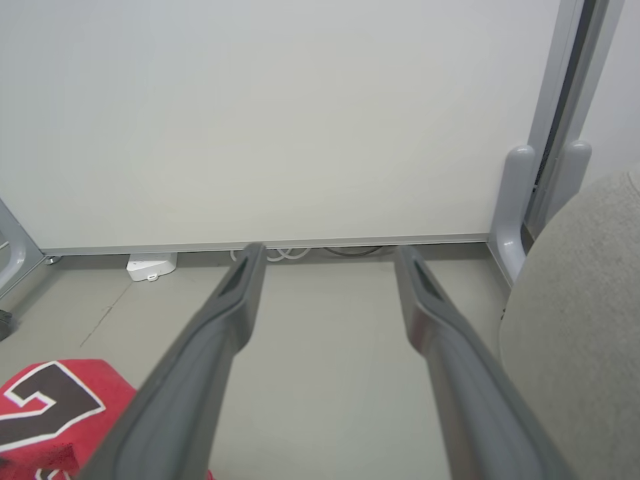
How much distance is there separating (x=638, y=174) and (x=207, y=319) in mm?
299

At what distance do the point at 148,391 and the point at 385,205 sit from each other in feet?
1.674

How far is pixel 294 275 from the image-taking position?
658mm

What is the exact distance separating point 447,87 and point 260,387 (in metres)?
0.493

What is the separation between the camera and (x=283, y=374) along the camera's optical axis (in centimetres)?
49.1

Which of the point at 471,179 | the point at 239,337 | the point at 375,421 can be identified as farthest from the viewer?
the point at 471,179

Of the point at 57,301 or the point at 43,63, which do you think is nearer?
the point at 43,63

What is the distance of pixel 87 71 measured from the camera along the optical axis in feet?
1.493

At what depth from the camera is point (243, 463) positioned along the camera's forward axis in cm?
40.3

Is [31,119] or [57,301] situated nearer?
[31,119]

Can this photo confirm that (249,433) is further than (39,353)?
No

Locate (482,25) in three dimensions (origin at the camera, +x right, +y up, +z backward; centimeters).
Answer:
(19.4, 25.7, -37.2)

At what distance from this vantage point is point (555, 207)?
51.3 cm

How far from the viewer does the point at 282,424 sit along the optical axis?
43.4 centimetres

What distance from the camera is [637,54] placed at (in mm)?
373

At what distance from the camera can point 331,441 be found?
0.409 m

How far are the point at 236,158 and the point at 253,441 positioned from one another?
0.403 metres

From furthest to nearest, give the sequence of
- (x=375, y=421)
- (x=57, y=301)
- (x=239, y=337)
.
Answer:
(x=57, y=301), (x=375, y=421), (x=239, y=337)

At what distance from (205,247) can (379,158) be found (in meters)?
0.376

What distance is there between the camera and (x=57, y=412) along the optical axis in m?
0.159

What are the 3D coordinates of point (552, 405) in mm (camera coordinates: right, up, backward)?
(173, -123, -231)

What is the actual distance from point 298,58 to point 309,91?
42mm

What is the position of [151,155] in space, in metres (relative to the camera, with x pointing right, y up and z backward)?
(-0.270, 0.137, -0.528)
